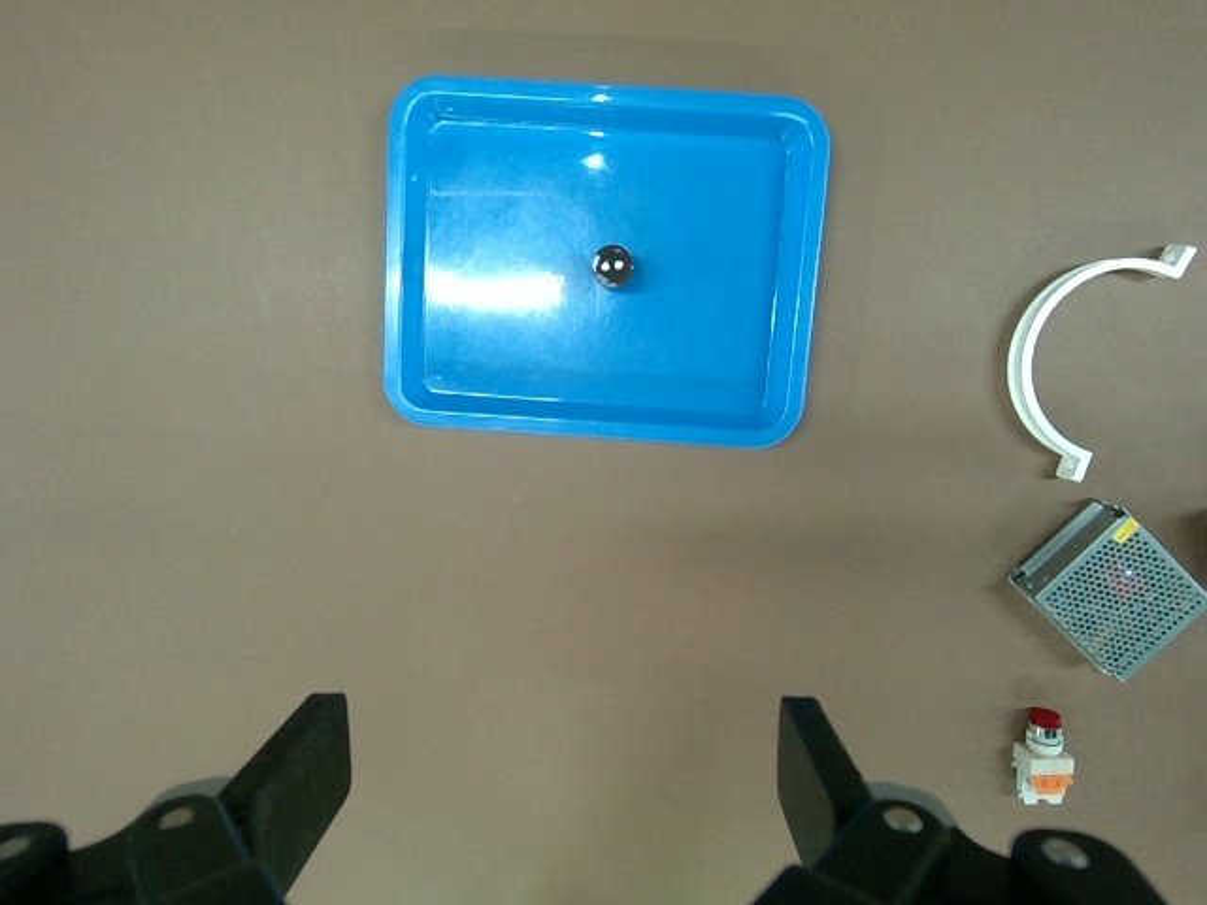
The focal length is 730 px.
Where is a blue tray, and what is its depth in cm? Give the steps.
Position in the image: (517, 178)
Endpoints: (387, 246), (816, 275)
Span in the image = sqrt((816 - 387)^2 + (275 - 246)^2) = 430 px
True span: about 33.5 cm
Depth = focal length * true span / span in the image = 730 * 33.5 / 430 = 56.9 cm
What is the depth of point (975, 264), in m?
0.587
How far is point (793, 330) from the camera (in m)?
0.573
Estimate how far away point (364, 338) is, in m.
0.604
